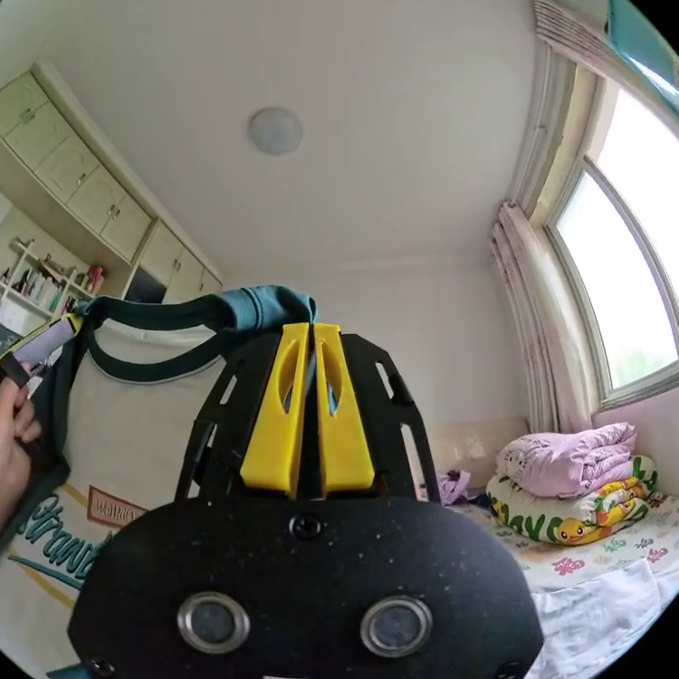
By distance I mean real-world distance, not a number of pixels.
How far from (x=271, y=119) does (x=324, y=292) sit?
233.5 cm

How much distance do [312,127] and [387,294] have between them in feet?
7.433

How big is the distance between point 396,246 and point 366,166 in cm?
129.6

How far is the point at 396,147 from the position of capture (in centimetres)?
211.7

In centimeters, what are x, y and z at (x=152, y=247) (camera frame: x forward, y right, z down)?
(247.1, -227.4, -113.2)

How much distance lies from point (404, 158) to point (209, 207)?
7.853ft

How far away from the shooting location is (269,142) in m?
2.030

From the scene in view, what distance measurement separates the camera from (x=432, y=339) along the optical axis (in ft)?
10.292

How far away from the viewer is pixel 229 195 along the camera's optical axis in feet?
8.452

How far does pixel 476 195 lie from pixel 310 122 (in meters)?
2.039

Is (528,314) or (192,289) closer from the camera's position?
(528,314)

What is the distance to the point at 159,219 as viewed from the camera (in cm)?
256.3

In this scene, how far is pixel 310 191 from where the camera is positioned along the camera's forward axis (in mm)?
2622

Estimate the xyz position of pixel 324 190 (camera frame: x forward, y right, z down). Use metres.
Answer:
(2.620, -0.134, -1.692)

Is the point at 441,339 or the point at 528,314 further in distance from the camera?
the point at 441,339

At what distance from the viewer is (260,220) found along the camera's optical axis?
9.775ft

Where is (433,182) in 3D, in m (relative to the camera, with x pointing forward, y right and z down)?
(2.462, 1.096, -1.726)

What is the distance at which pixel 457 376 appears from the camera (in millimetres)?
2934

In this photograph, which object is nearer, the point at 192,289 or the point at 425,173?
the point at 425,173

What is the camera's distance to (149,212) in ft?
8.073

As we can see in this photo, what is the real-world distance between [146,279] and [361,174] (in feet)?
9.283
